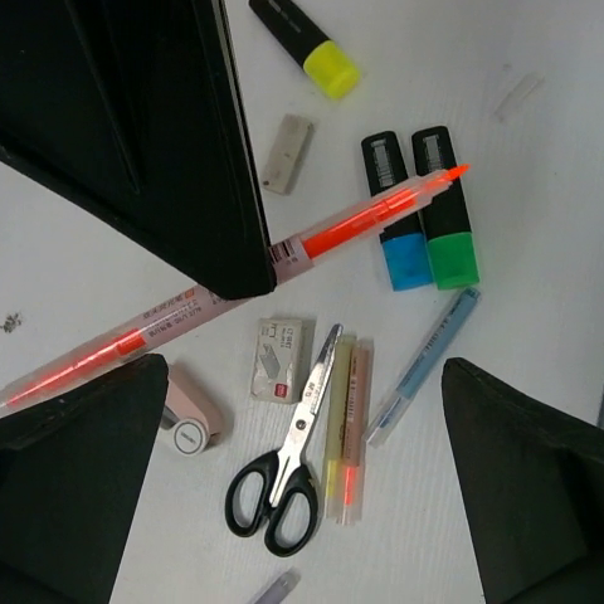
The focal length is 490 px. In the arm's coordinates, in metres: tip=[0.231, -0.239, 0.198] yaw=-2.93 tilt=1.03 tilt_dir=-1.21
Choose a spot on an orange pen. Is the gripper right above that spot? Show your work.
Orange pen: at (194, 307)
Where the gripper would land: (379, 369)
Error right in the picture: about -0.019 m
Error up in the picture: about 0.014 m
Picture right, in the arm's axes = (cos(yaw), sin(yaw)) = (cos(-2.93), sin(-2.93)) = (-0.978, -0.210)
Picture up, in the arm's axes = (-sin(yaw), cos(yaw)) = (0.210, -0.978)
Move = error right * picture right + error up * picture up = -0.019 * (-0.978, -0.210) + 0.014 * (0.210, -0.978) = (0.022, -0.010) m
Target = tip + move = (0.231, -0.239) + (0.022, -0.010) = (0.253, -0.249) m
Length of the move = sqrt(0.022^2 + (-0.010)^2) = 0.024 m
Lined up (within 0.02 m)? 0.024 >= 0.02, so no
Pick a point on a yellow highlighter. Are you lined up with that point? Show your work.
Yellow highlighter: at (340, 378)
Where the gripper would land: (379, 369)
Error right in the picture: about -0.025 m
Error up in the picture: about -0.006 m
Picture right, in the arm's axes = (cos(yaw), sin(yaw)) = (cos(-2.93), sin(-2.93)) = (-0.978, -0.210)
Picture up, in the arm's axes = (-sin(yaw), cos(yaw)) = (0.210, -0.978)
Move = error right * picture right + error up * picture up = -0.025 * (-0.978, -0.210) + (-0.006) * (0.210, -0.978) = (0.023, 0.011) m
Target = tip + move = (0.231, -0.239) + (0.023, 0.011) = (0.254, -0.228) m
Length of the move = sqrt(0.023^2 + 0.011^2) = 0.025 m
Lined up (within 0.02 m)? 0.025 >= 0.02, so no
